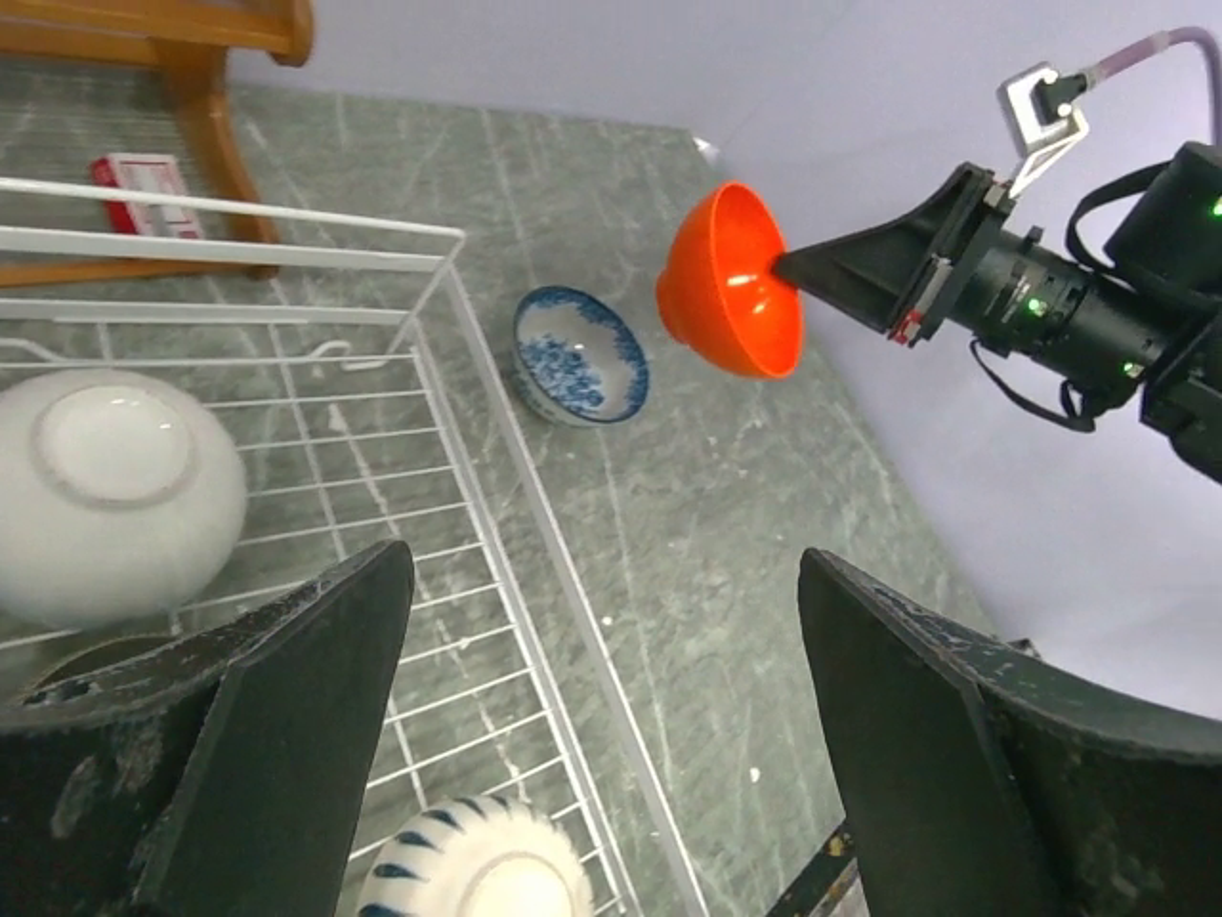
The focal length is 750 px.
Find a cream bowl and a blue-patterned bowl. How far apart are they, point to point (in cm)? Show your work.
Cream bowl: pixel (121, 472), depth ≈ 29.1 cm
Blue-patterned bowl: pixel (579, 362), depth ≈ 61.3 cm
Offset in the image plane ≈ 18.8 cm
Depth offset = 61.3 - 29.1 = 32.2 cm
Total distance = √(offset in the image plane² + depth offset²) = √(18.8² + 32.2²) = 37.3 cm
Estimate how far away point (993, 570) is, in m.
0.86
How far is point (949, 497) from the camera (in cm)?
88.0
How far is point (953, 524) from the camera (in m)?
0.88
